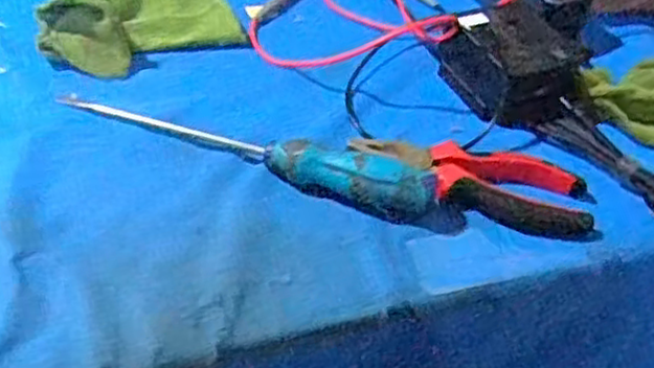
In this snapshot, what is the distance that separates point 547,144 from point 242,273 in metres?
0.251

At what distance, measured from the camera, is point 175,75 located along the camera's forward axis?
0.545m

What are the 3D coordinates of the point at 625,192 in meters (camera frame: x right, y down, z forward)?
(0.205, 0.006, 0.529)

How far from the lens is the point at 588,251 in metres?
0.489

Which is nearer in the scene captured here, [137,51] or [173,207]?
[173,207]

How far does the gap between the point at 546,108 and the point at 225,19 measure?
24.9 cm

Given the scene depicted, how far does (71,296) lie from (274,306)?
10.6 centimetres

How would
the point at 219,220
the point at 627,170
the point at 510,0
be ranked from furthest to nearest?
the point at 510,0 > the point at 627,170 > the point at 219,220

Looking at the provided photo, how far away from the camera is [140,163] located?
480 millimetres

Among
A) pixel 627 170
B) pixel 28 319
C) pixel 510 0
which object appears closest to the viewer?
pixel 28 319

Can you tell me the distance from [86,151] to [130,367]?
6.18 inches

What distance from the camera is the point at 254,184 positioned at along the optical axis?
1.566 ft

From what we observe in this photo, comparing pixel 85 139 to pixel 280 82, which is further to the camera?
pixel 280 82

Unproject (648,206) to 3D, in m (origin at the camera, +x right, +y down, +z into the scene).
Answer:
(0.218, 0.015, 0.520)

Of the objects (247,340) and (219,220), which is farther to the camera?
(219,220)

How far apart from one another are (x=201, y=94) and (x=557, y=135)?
0.254m

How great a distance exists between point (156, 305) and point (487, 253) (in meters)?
0.203

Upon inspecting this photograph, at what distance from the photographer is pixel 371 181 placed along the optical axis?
0.465 m

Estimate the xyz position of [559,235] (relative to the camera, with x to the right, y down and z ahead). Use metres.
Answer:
(0.149, 0.033, 0.492)

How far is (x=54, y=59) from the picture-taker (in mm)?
532

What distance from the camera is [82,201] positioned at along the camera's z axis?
0.453 metres

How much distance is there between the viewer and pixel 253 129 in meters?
0.520

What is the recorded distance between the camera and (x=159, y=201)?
0.460 m
